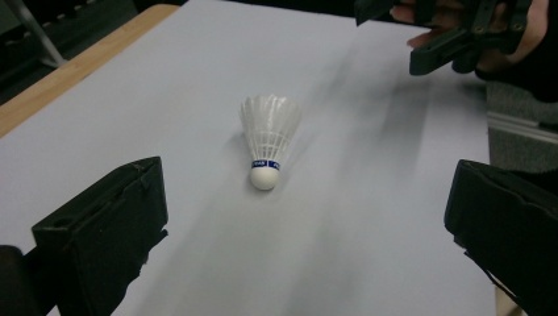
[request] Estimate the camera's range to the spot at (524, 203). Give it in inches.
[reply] 2.4 in, roughly.
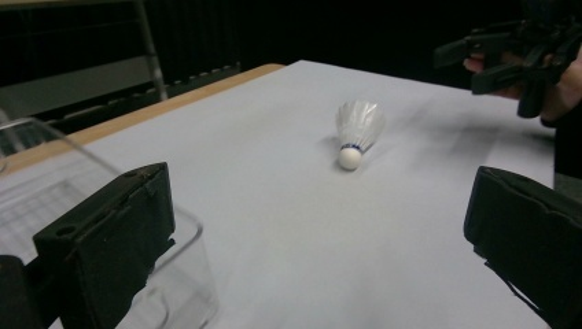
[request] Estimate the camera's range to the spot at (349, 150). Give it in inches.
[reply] 12.9 in, roughly.
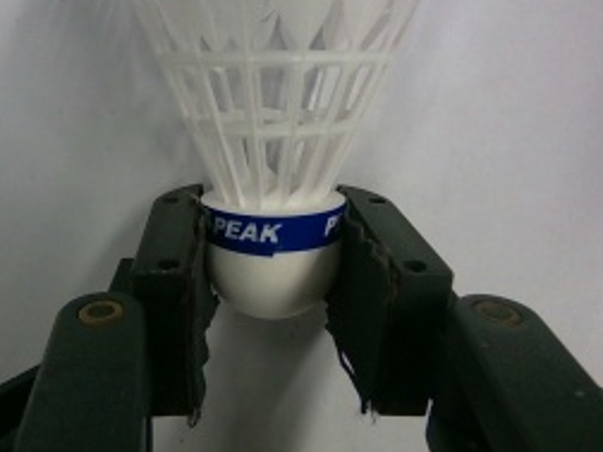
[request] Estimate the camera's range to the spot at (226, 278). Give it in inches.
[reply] 3.4 in, roughly.
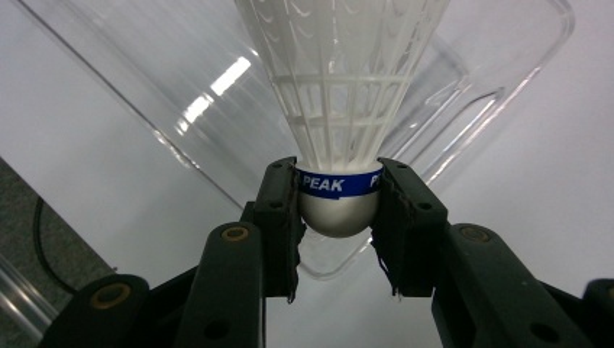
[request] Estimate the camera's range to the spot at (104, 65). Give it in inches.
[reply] 7.7 in, roughly.
